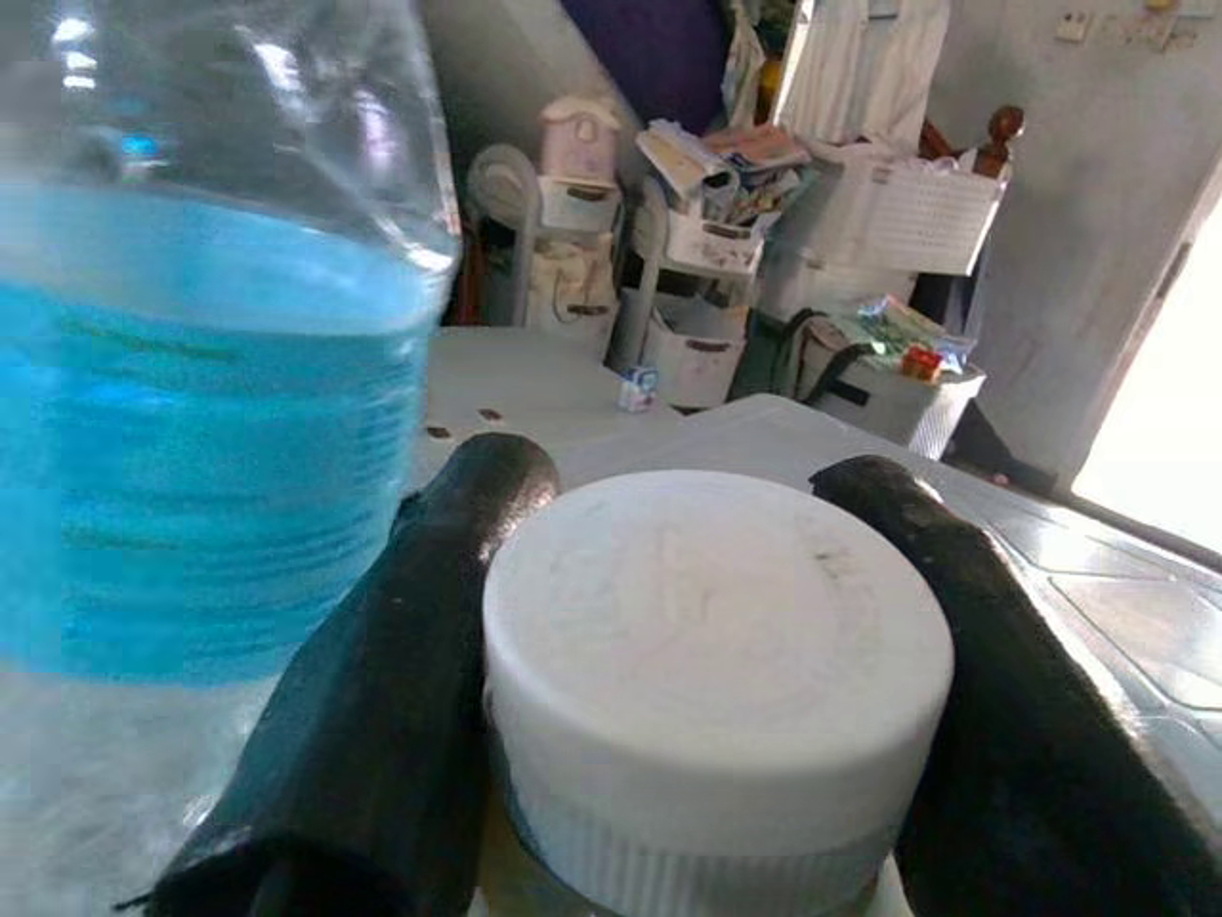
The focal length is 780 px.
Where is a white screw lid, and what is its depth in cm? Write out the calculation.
Pixel: (718, 650)
Endpoints: (484, 693), (948, 693)
Apparent size = 948 − 484 = 464 px
Physical size ≈ 3.4 cm
Distance from the camera = focal length × physical size ÷ apparent size = 780 × 3.4 ÷ 464 = 5.7 cm
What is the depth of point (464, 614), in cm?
6.1
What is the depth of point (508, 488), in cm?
7.7
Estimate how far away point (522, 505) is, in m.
0.08
